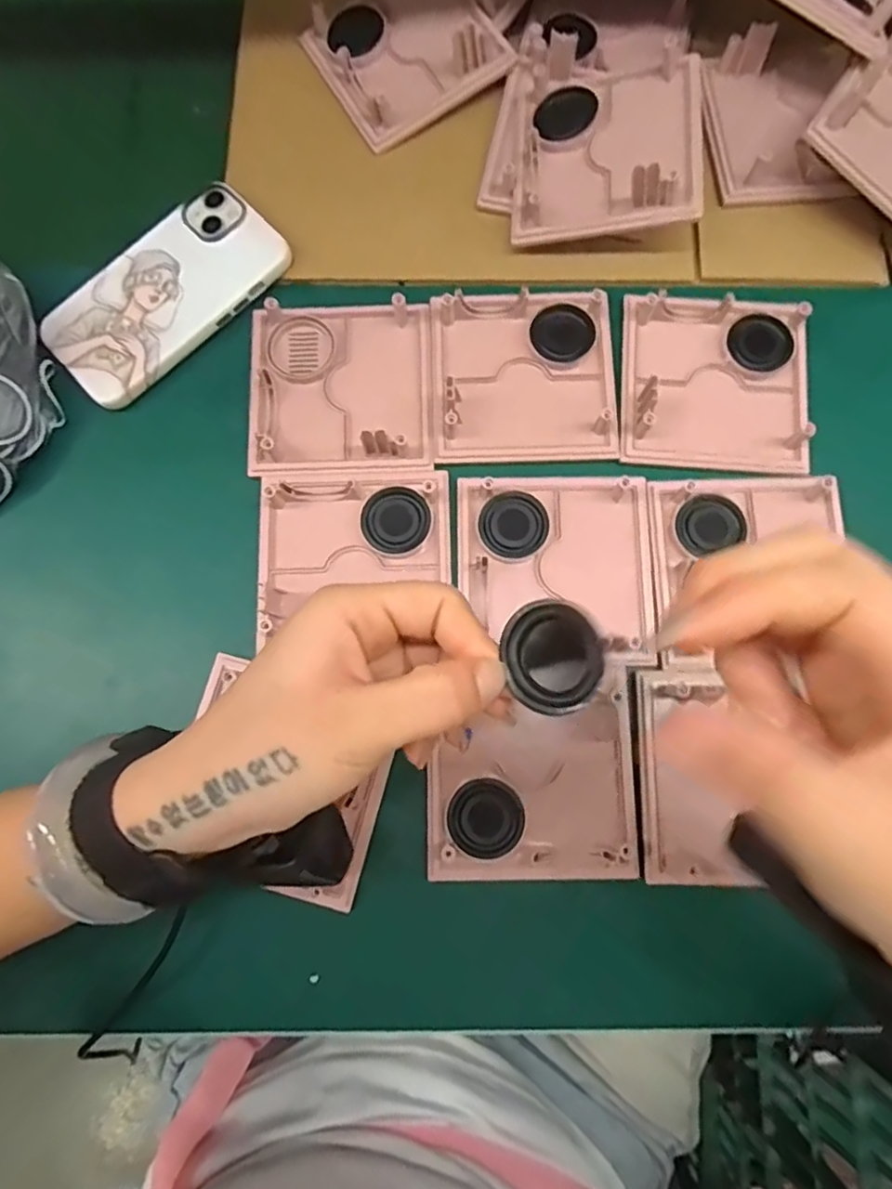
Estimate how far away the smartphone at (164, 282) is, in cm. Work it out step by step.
Edge pixels: (70, 375), (263, 216)
Actual span across the line of sight ≈ 15.2 cm
Apparent span = √((263 − 70)² + (375 − 216)²) = 250 px
Focal length ≈ 620 px
Depth = focal length × actual span / apparent span = 620 × 15.2 / 250 = 37.7 cm
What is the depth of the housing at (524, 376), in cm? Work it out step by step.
Edge pixels: (432, 380), (615, 380)
Actual span across the line of sight ≈ 10.8 cm
Apparent span = 615 − 432 = 183 px
Depth = focal length × actual span / apparent span = 620 × 10.8 / 183 = 36.6 cm
